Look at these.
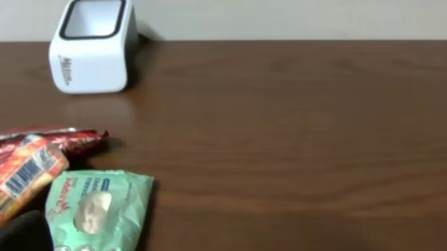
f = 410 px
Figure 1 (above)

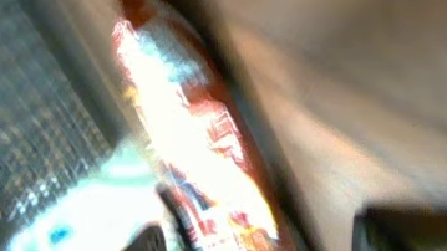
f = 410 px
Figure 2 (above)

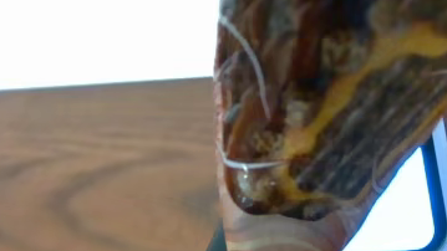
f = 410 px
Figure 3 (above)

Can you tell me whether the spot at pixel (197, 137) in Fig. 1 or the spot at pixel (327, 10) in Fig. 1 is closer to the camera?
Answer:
When the spot at pixel (197, 137) in Fig. 1 and the spot at pixel (327, 10) in Fig. 1 are compared by distance to the camera, the closer is the spot at pixel (197, 137) in Fig. 1.
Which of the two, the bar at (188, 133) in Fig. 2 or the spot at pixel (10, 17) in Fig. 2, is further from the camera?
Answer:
Between the bar at (188, 133) in Fig. 2 and the spot at pixel (10, 17) in Fig. 2, the object deeper in the scene is the spot at pixel (10, 17) in Fig. 2.
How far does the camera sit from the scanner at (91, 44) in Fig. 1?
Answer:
The picture puts the scanner at (91, 44) in Fig. 1 at a depth of 461 mm.
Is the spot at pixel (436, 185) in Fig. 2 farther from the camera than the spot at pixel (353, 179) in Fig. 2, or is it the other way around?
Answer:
For the spot at pixel (436, 185) in Fig. 2 versus the spot at pixel (353, 179) in Fig. 2, the deeper object is the spot at pixel (353, 179) in Fig. 2.
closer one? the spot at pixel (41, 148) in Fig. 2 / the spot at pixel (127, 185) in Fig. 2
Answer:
Of the spot at pixel (41, 148) in Fig. 2 and the spot at pixel (127, 185) in Fig. 2, the lower depth value goes to the spot at pixel (41, 148) in Fig. 2.
